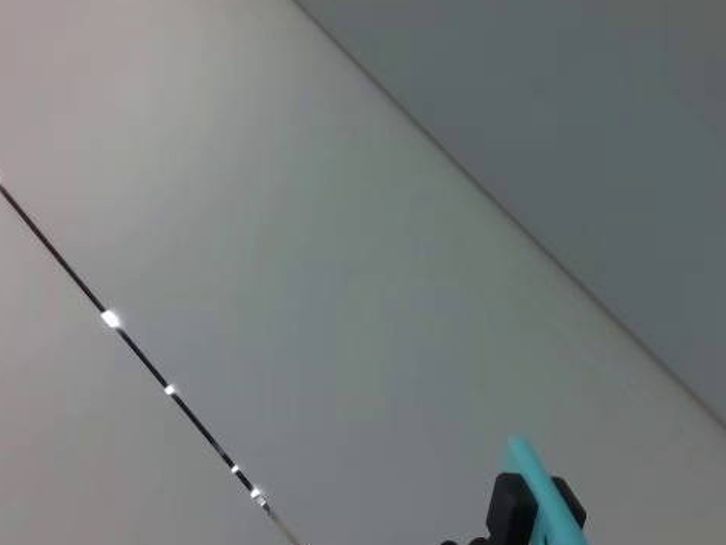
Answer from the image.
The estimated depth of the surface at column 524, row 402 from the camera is 83.0 centimeters.
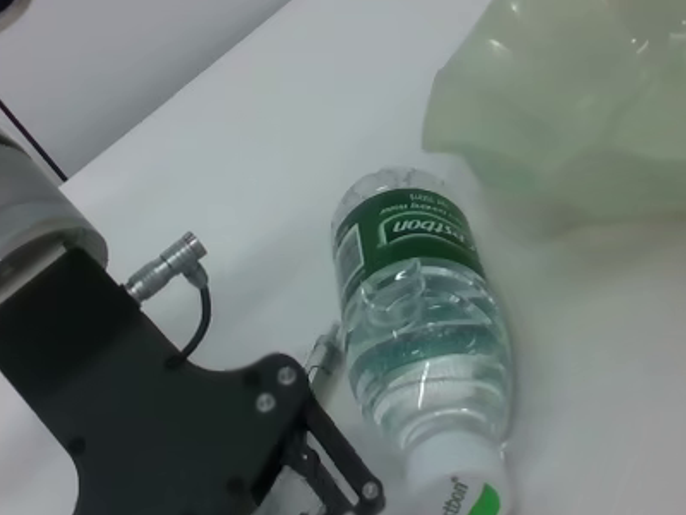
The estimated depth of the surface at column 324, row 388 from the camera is 44.8 centimeters.
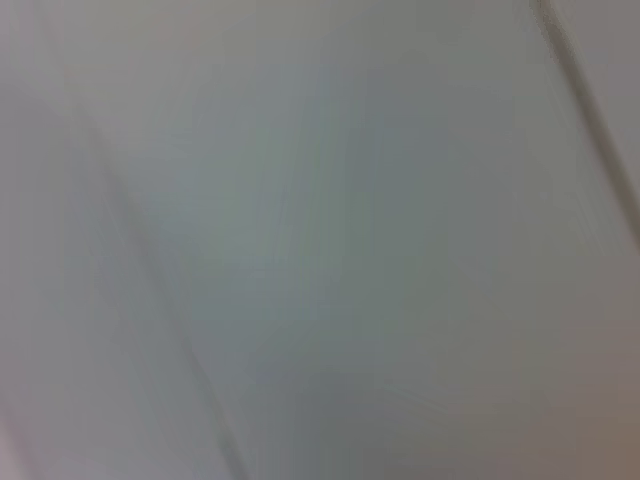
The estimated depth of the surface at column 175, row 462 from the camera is 55.1 centimeters.
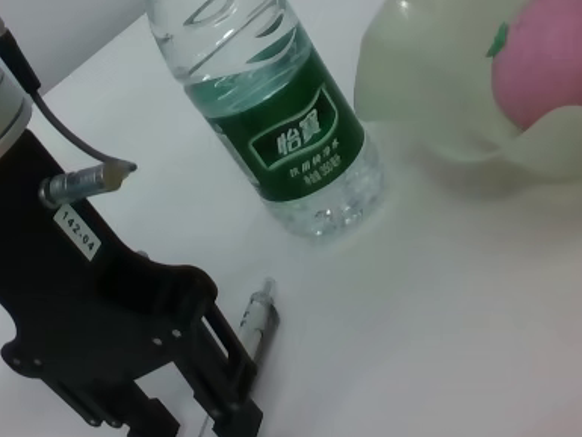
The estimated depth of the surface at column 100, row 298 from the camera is 30.5 centimeters.
